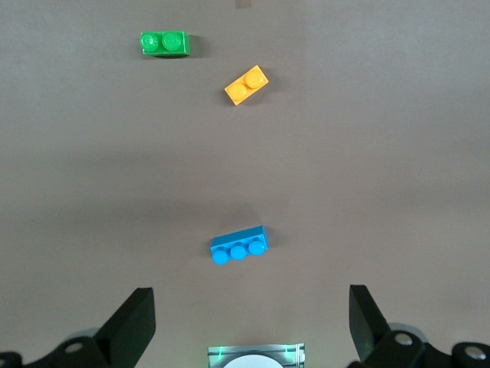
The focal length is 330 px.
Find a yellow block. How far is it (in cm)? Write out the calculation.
Position in the image: (246, 85)
Opposite edges: (230, 97), (262, 73)
Span in the image = √((262 − 230)² + (97 − 73)²) = 40 px
Actual span ≈ 5.9 cm
Depth = focal length × actual span ÷ span in the image = 330 × 5.9 ÷ 40 = 48.7 cm
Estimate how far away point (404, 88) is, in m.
0.549
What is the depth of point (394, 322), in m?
0.666
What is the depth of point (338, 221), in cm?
60.4
